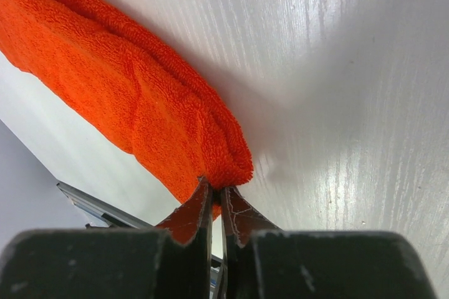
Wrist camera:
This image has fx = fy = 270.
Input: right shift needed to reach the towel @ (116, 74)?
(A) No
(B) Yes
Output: A
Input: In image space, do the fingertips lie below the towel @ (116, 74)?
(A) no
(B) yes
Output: B
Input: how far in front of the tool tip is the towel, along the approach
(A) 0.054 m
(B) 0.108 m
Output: A
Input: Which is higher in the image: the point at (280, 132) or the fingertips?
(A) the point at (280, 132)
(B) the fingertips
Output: A
